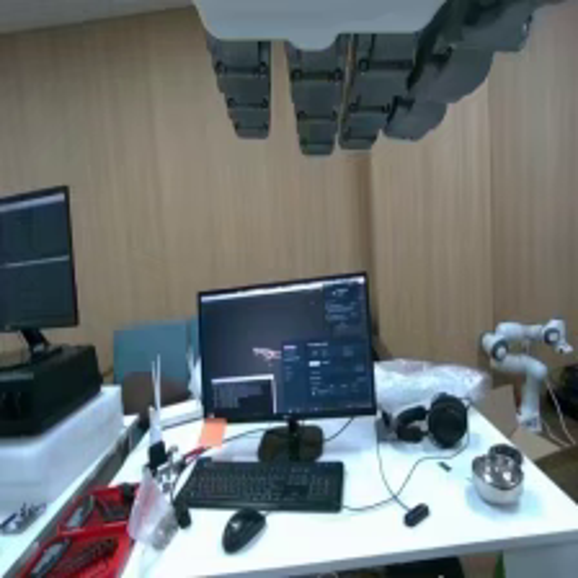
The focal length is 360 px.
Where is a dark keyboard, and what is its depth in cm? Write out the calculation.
Position in the image: (290, 486)
Edge pixels: (187, 484), (342, 487)
Apparent size = sqrt((342 - 187)^2 + (487 - 484)^2) = 155 px
Real size ≈ 43.1 cm
Distance from the camera = focal length * real size / apparent size = 360 * 43.1 / 155 = 100.1 cm
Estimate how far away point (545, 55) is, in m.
2.778
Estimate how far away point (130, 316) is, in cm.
281.0
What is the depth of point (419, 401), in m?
1.168
